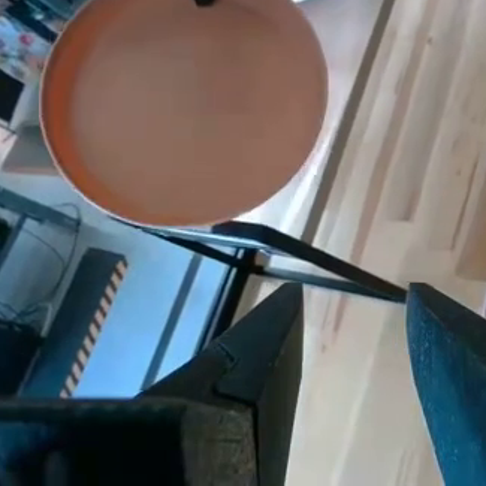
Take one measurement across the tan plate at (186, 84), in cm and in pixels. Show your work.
Actual size ≈ 18.3 cm
Edges: (42, 95), (326, 95)
Size in pixels = 326 - 42 = 284 px
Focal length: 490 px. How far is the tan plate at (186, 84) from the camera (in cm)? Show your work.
Distance = focal length * actual size / size in pixels = 490 * 18.3 / 284 = 31.6 cm
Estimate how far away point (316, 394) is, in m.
0.427
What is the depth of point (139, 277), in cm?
232.4
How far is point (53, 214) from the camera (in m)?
2.965
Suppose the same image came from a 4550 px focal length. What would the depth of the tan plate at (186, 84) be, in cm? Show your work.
Distance = focal length * actual size / size in pixels = 4550 * 18.3 / 284 = 293.2 cm
